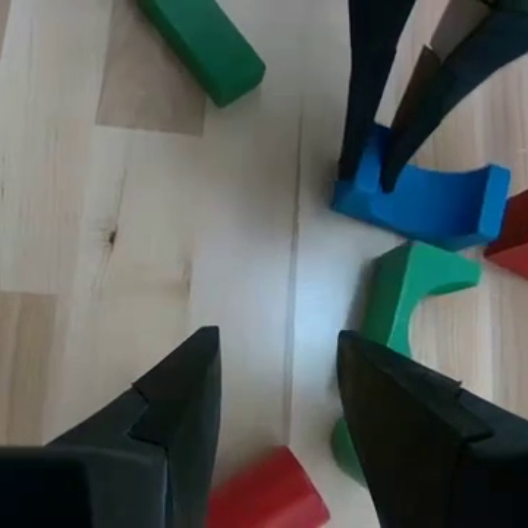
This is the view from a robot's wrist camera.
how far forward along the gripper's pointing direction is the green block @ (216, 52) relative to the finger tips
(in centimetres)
12.3 centimetres.
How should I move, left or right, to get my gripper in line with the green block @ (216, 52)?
Left.
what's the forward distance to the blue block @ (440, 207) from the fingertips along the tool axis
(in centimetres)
9.9 centimetres.
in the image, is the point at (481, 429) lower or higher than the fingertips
Lower.
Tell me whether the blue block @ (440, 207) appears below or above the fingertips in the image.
Above.
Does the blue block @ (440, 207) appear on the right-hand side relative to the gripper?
Yes.
